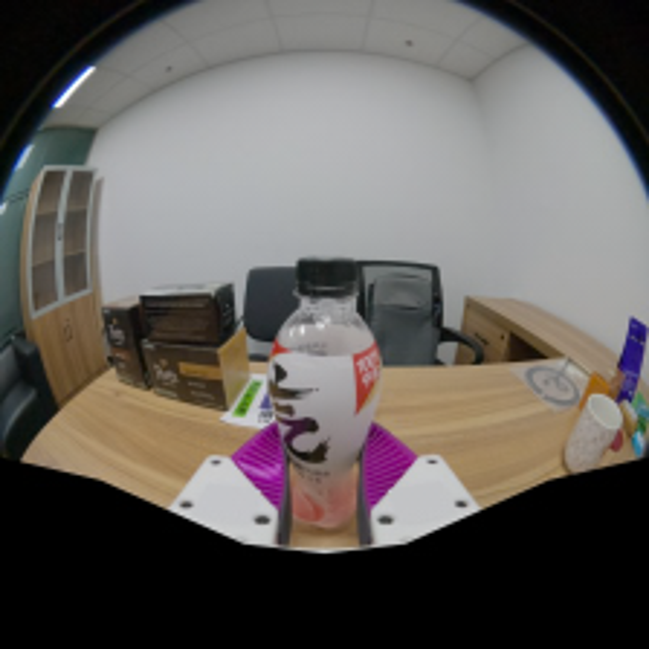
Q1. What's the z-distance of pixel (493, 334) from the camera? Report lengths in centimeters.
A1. 89.3

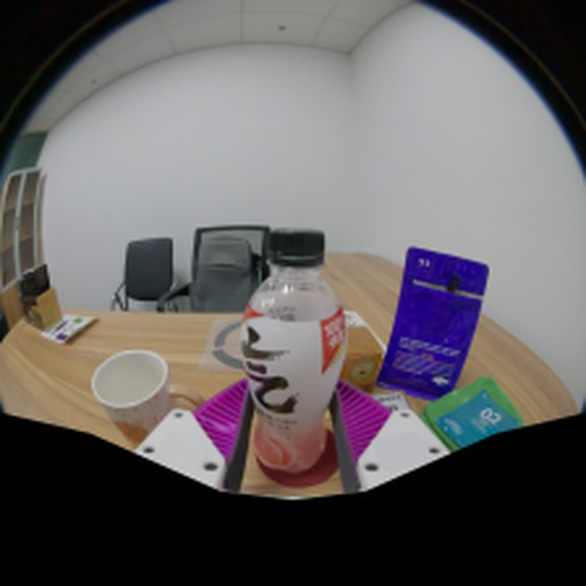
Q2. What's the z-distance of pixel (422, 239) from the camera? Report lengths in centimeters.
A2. 87.0

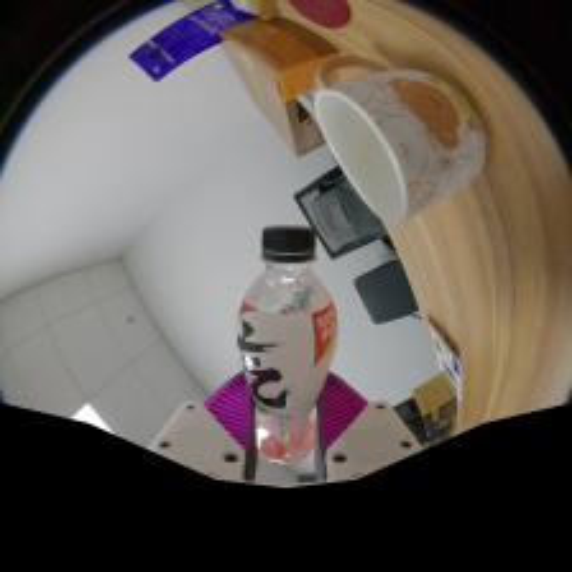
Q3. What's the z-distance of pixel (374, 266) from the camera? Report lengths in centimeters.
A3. 152.5

